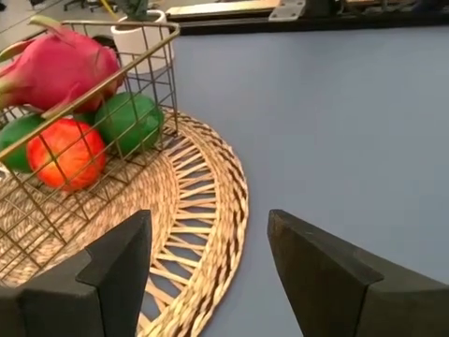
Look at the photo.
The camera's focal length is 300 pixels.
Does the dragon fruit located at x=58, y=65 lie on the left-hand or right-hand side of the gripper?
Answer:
Left
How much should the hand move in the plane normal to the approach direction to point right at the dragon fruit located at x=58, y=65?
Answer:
Left by 13.4 centimeters, up by 5.3 centimeters
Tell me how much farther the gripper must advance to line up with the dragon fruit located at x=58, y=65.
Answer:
22.0 centimeters
